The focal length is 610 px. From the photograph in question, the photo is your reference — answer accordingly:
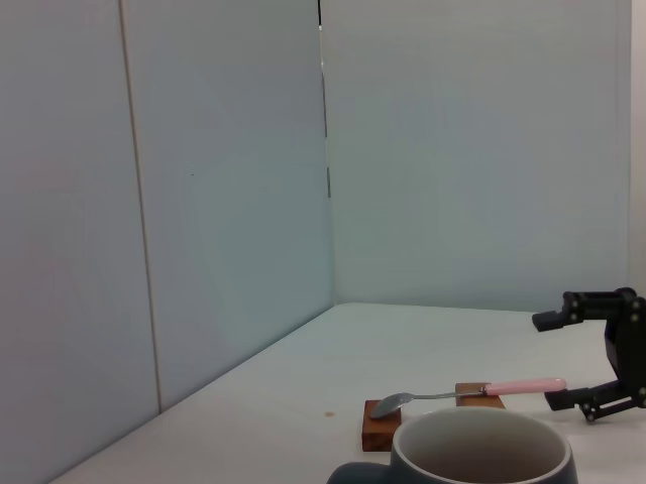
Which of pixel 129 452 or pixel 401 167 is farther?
pixel 401 167

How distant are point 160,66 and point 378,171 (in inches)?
18.48

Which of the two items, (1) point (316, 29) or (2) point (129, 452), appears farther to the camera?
(1) point (316, 29)

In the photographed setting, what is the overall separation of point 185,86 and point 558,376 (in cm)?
50.6

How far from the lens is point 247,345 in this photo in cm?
79.0

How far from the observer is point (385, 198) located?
3.348 ft

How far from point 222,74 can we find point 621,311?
1.651 feet

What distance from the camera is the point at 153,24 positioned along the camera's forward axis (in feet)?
2.052

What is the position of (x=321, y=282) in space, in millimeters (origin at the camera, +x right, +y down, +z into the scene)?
(9, 64, 1015)

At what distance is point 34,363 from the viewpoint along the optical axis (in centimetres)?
49.1

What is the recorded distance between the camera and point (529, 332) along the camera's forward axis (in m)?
0.809

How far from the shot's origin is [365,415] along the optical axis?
0.548 meters

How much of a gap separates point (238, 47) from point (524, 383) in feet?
1.700

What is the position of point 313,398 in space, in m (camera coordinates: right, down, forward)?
(-0.003, 0.161, 0.641)

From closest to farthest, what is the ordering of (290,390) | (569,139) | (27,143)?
(27,143) → (290,390) → (569,139)

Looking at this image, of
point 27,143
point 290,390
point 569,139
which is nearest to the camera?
point 27,143

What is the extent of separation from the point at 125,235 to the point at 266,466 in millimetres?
248

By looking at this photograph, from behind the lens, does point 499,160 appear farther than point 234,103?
Yes

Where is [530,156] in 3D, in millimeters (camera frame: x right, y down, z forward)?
(316, -130, 914)

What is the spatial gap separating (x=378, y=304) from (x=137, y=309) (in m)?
0.503

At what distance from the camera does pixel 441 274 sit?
0.998 meters

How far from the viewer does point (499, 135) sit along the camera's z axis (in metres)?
0.928

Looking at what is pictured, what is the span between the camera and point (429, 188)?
3.237 feet
